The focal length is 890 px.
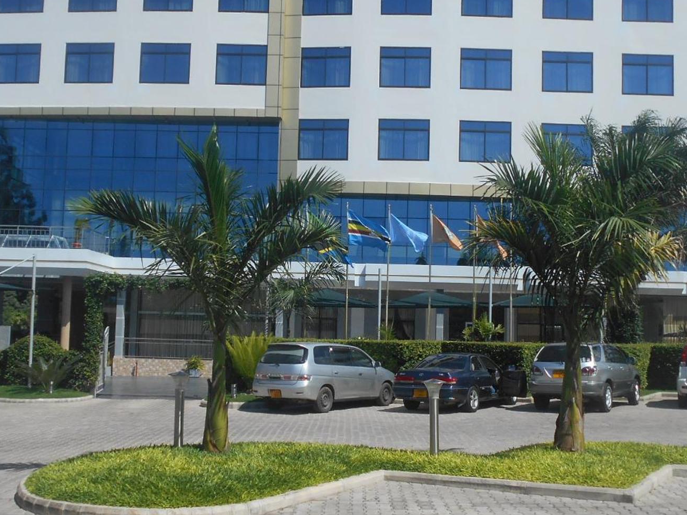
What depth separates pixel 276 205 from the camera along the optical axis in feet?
38.8

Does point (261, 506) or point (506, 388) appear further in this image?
point (506, 388)

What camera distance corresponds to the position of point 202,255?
458 inches

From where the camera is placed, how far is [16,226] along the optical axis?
3590 cm

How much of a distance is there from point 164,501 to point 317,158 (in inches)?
1190

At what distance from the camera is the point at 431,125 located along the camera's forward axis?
38368mm

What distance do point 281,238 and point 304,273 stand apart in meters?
1.45

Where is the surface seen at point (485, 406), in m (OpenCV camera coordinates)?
(3.88, 4.07, 24.42)

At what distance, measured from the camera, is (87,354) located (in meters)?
26.0

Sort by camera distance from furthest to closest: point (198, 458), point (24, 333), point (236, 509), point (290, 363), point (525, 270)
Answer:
point (24, 333)
point (290, 363)
point (525, 270)
point (198, 458)
point (236, 509)

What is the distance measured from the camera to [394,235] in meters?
32.7

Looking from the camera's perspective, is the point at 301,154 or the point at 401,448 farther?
the point at 301,154

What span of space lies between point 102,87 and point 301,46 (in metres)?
8.76

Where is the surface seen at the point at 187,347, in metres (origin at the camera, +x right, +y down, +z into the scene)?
(-5.82, 3.37, 33.20)

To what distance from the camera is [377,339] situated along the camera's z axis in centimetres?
2996

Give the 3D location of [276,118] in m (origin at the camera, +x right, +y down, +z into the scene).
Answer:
(-2.86, -5.92, 38.25)

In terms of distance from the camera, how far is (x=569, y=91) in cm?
3867

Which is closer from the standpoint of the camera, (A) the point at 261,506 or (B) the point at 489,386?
(A) the point at 261,506

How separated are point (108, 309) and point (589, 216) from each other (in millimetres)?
25256

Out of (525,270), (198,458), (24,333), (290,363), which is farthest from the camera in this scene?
(24,333)

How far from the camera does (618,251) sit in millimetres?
11896

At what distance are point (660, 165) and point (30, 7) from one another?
33646 mm

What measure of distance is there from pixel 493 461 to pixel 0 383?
62.7 ft
